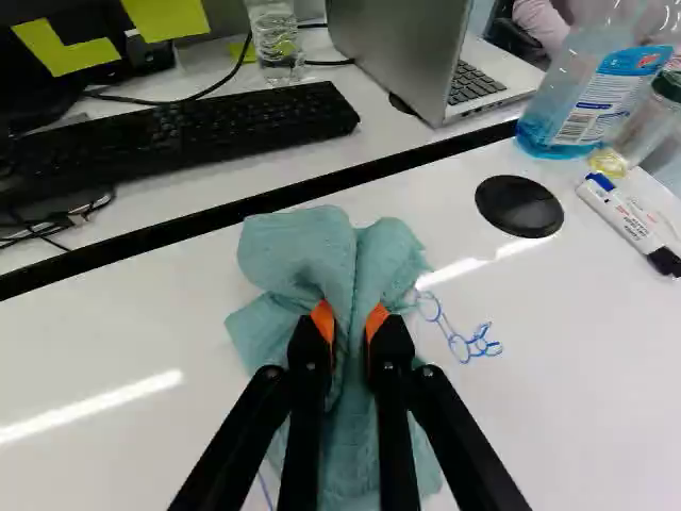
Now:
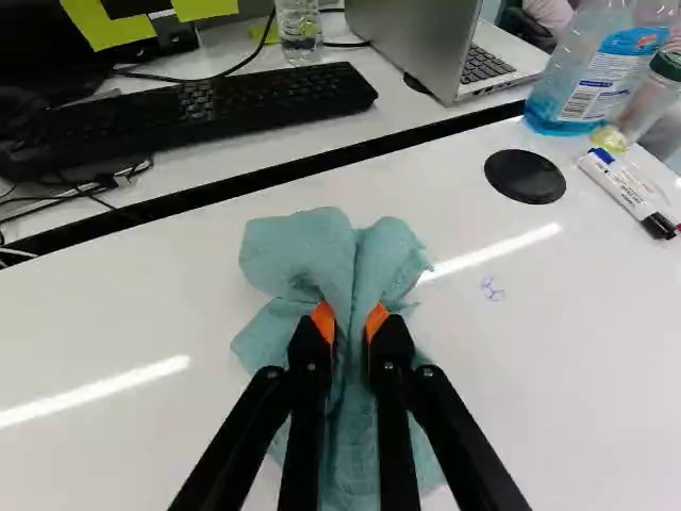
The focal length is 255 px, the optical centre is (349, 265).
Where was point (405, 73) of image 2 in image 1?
[391, 94]
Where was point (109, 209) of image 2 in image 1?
[64, 250]
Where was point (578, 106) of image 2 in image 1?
[575, 130]
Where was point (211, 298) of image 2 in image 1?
[168, 359]
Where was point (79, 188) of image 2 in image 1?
[32, 229]
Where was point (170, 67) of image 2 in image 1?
[144, 88]
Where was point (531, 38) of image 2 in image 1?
[519, 49]
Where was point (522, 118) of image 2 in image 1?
[515, 140]
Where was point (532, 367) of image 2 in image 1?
[534, 439]
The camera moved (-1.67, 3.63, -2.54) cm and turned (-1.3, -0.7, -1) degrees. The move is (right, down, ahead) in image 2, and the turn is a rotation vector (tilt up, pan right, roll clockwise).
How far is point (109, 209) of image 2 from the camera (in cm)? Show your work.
In image 1: (64, 250)
Lens distortion: too large to triangulate
Estimated depth ≈ 26.7 cm
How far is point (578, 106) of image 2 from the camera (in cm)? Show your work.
In image 1: (575, 130)
Lens distortion: too large to triangulate
Estimated depth ≈ 29.1 cm
